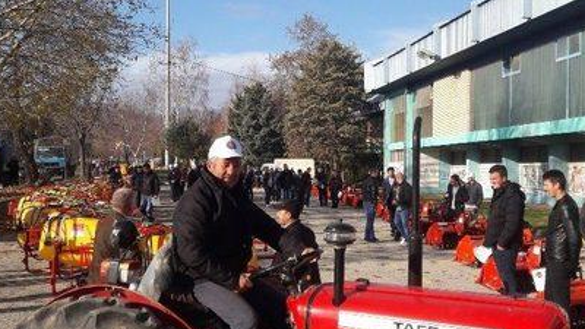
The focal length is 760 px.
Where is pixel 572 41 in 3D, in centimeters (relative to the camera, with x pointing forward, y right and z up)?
(2717, 1032, 453)

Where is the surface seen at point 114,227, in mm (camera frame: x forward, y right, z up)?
(7018, -1597, -567)

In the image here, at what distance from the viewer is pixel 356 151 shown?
50377 millimetres

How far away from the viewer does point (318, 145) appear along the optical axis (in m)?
48.9

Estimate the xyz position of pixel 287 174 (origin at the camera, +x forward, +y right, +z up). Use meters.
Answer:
(30.08, -0.19, -0.40)

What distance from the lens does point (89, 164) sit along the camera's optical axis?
59.9 m

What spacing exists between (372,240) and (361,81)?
3409 cm

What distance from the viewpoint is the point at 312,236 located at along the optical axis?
7.16 meters

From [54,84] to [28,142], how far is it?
24332mm

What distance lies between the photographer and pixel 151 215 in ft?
68.8

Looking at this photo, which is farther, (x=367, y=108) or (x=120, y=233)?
(x=367, y=108)

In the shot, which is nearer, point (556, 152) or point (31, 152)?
point (556, 152)

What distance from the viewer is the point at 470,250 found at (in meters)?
13.0

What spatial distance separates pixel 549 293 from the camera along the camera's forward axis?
7421 mm

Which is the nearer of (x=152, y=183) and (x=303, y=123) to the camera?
(x=152, y=183)

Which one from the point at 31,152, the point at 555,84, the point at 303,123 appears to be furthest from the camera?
the point at 303,123

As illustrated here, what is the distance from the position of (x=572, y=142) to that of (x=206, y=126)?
4118 centimetres

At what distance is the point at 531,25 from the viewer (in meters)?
28.2

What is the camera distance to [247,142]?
58014 mm

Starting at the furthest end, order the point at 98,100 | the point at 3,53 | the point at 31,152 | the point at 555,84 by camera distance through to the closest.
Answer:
the point at 31,152, the point at 98,100, the point at 555,84, the point at 3,53

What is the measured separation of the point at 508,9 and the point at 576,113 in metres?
5.28

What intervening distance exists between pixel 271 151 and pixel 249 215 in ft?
175

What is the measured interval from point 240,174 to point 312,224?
1701 cm
